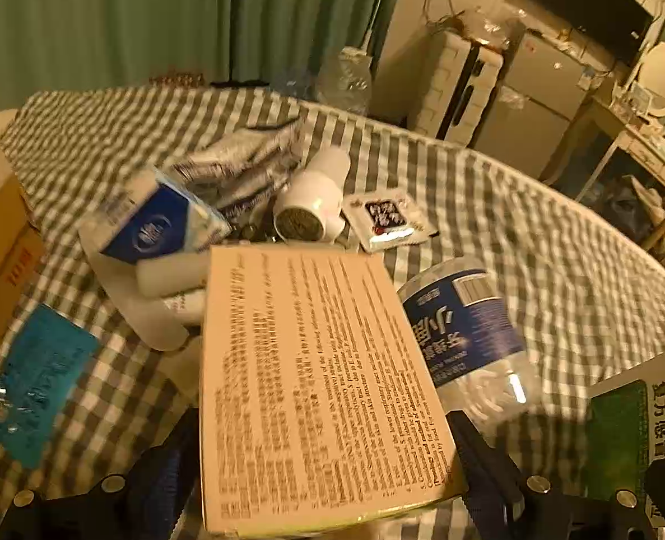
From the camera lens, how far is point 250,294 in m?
0.115

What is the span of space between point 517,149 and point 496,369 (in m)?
1.626

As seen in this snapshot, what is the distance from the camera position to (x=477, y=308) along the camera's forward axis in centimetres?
16.2

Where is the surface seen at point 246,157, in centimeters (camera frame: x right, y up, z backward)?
(-5.8, 8.0, -22.6)

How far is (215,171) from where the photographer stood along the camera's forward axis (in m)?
0.192

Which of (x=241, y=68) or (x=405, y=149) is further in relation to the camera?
(x=241, y=68)

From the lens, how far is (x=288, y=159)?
0.257 metres

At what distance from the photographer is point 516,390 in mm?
151

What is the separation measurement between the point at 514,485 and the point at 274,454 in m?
0.061

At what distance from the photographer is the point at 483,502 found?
66 mm

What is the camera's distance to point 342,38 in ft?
5.167

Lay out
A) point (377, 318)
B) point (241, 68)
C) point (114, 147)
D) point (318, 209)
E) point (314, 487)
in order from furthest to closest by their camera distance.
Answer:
point (241, 68) → point (114, 147) → point (318, 209) → point (377, 318) → point (314, 487)

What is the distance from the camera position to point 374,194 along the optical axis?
0.931ft

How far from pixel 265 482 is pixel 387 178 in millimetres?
274

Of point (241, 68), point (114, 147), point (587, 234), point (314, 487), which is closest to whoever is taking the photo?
point (314, 487)

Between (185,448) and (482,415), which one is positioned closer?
(185,448)

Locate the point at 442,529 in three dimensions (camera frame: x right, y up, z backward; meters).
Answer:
(0.062, -0.138, -0.140)

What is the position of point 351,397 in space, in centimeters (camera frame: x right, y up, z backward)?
(0.6, -3.6, -9.3)

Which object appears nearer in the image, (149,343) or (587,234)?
(149,343)

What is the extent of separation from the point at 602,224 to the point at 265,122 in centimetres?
41.8

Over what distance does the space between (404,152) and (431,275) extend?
0.604 ft

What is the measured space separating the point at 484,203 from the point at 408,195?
76mm

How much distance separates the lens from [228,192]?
0.791 ft
